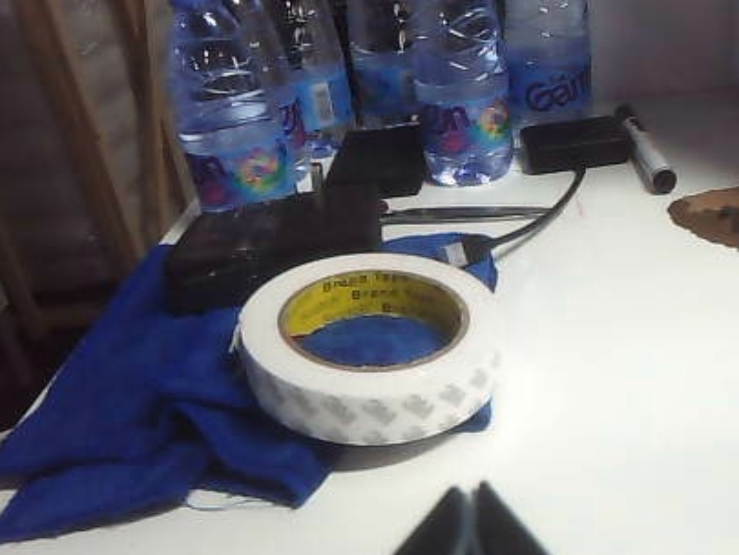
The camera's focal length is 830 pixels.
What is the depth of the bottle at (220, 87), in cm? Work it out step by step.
Real size ≈ 5.4 cm
Edges: (172, 102), (256, 77)
Apparent size = √((256 − 172)² + (102 − 77)²) = 88 px
Depth = focal length × real size / apparent size = 830 × 5.4 / 88 = 50.9 cm
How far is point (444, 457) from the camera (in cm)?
35.3
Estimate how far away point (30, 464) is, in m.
0.36
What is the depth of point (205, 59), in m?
0.50
